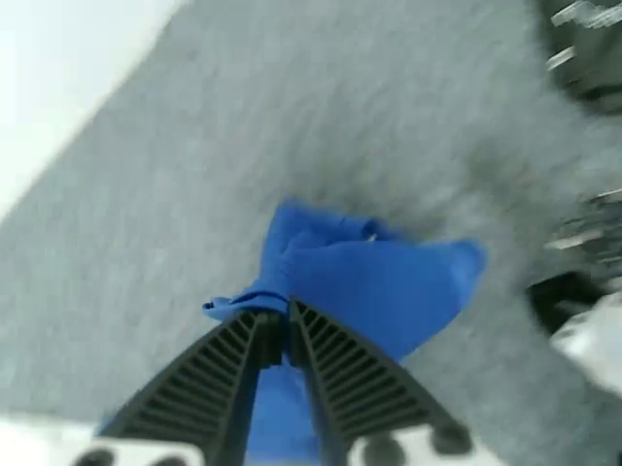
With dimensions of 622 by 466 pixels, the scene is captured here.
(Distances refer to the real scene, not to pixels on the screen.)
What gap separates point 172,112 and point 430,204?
0.25 meters

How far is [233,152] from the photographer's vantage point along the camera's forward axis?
38.7cm

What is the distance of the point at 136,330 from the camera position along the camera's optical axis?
1.168 feet

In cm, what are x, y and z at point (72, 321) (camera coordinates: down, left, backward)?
(7.3, 20.2, -37.1)

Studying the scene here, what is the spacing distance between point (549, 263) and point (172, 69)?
372 millimetres

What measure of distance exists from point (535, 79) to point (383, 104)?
4.77 inches

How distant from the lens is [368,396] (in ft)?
0.30

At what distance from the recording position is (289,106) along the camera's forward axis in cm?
39.0

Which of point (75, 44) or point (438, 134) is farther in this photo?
point (75, 44)

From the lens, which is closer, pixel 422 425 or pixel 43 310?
pixel 422 425

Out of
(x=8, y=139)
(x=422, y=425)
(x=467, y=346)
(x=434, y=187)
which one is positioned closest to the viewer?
(x=422, y=425)

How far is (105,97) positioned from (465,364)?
15.90 inches

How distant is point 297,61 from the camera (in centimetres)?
40.2

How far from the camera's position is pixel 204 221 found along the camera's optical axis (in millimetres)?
373

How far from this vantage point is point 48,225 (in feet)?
1.33

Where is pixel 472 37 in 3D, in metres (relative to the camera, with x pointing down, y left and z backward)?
(-0.169, -0.137, -0.375)

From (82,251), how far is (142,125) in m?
0.13

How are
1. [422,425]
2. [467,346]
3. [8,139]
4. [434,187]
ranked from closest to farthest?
[422,425] < [467,346] < [434,187] < [8,139]

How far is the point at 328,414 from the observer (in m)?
0.09

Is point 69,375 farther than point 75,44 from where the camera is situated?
No

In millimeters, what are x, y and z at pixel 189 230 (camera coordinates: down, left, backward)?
(-4, 104, -374)

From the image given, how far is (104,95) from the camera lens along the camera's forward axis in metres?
0.43

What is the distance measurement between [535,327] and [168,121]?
35.1cm
